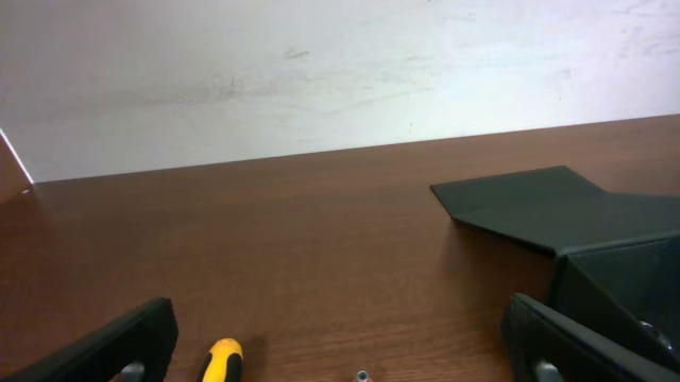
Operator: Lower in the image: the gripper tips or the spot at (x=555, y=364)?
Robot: the spot at (x=555, y=364)
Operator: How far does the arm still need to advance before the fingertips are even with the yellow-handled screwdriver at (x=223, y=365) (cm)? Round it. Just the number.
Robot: 9
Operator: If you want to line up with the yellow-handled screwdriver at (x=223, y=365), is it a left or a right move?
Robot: left
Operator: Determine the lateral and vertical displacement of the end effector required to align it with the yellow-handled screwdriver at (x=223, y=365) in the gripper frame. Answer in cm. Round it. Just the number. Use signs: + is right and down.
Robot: (-8, 14)
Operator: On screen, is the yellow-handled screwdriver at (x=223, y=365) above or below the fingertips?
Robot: below
